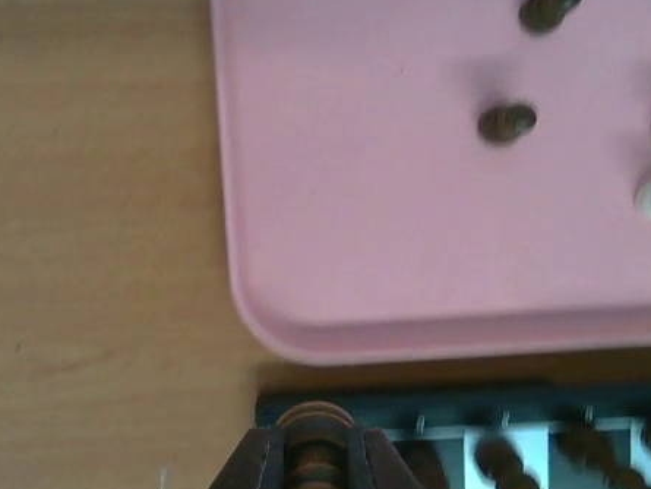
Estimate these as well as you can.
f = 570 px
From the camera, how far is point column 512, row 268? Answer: The camera is 223 mm from point column 512, row 268.
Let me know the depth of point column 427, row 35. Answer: About 217 mm from the camera.
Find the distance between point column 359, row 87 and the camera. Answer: About 218 mm from the camera.
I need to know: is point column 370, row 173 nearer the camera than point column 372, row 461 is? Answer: no
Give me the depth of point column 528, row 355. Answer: Close to 227 mm.
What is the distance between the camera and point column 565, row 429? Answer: Close to 213 mm.
